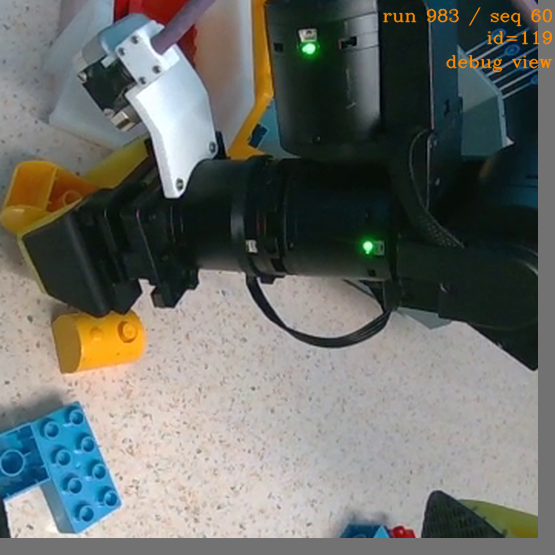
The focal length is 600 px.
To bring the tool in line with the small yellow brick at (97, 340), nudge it left.
